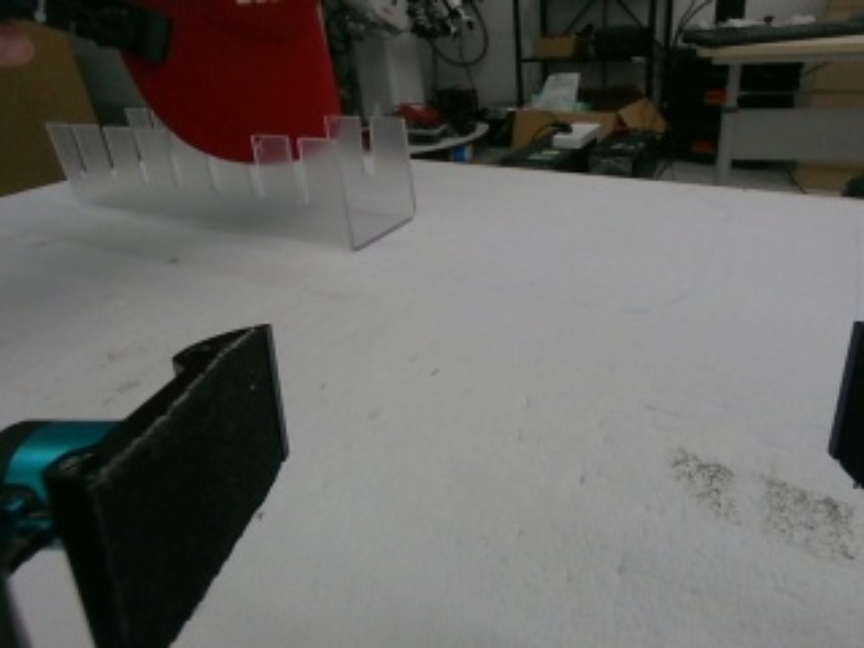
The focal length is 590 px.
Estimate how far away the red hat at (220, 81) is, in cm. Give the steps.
Physical size ≈ 11.5 cm
Opposite edges: (136, 81), (333, 81)
Apparent size = 333 - 136 = 197 px
Distance from the camera = focal length × physical size / apparent size = 590 × 11.5 / 197 = 34.4 cm
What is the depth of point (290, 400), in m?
0.228
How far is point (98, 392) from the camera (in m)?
0.240
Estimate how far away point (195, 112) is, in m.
0.357
